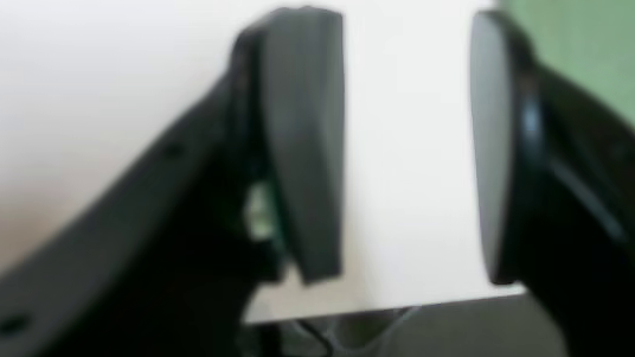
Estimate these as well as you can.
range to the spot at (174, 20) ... 9 inches
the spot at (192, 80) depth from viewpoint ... 9 inches
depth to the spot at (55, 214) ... 10 inches
